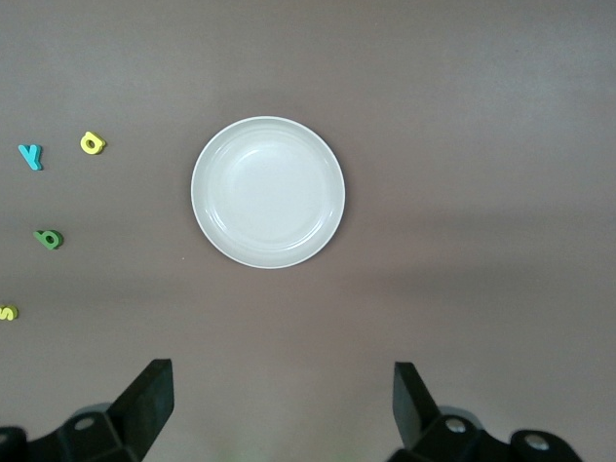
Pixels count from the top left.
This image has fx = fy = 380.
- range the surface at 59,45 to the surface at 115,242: 10.1 inches
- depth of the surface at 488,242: 20.6 inches
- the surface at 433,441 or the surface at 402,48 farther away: The surface at 402,48
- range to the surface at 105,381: 23.0 inches
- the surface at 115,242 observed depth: 20.8 inches
